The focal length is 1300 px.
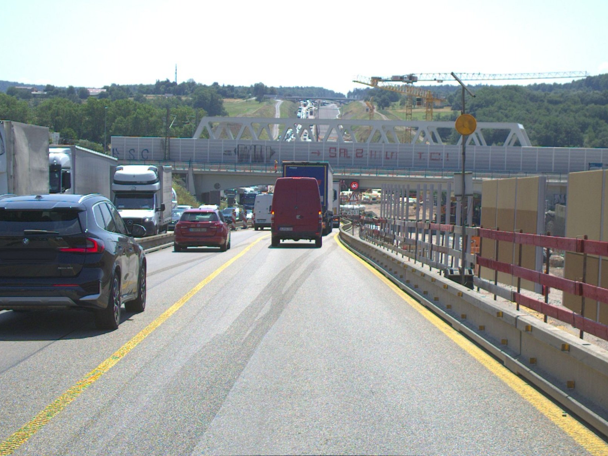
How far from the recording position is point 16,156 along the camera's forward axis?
88.9 feet

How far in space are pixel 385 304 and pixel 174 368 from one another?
851cm

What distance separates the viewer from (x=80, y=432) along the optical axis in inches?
340

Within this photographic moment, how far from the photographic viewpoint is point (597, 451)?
8.14 meters

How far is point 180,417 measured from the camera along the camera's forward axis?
9.33 m

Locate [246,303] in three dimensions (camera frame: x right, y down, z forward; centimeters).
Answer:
(-89, 115, 2003)

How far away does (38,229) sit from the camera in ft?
46.8

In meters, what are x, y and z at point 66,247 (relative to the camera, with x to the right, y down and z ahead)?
(-2.58, 0.21, 14.17)

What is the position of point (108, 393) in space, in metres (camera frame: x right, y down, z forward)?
(-1.56, 1.31, 10.41)

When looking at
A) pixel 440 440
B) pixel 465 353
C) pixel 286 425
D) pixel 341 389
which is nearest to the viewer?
pixel 440 440

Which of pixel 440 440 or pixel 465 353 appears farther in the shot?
pixel 465 353

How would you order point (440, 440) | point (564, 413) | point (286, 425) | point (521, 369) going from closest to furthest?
1. point (440, 440)
2. point (286, 425)
3. point (564, 413)
4. point (521, 369)

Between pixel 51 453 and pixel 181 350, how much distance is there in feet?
18.3

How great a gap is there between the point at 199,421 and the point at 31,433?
120 centimetres

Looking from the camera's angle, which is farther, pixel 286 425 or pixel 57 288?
pixel 57 288

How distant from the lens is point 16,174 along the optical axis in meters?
27.5

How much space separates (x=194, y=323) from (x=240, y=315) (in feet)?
4.78

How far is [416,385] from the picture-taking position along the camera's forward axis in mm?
10985

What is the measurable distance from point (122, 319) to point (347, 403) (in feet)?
18.1

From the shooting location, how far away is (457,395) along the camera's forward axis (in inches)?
414

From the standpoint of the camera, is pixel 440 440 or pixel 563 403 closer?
pixel 440 440

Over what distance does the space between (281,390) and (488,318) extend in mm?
4751

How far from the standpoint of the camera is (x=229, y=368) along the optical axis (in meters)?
12.0
